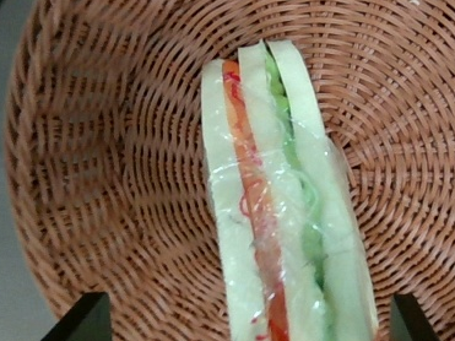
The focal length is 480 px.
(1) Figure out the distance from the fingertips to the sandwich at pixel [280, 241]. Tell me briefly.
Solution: Distance from the claw tips to the sandwich at pixel [280, 241] is estimated at 1 inch.
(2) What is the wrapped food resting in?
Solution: A woven wicker basket
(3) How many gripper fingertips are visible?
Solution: Two
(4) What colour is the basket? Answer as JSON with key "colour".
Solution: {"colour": "brown"}
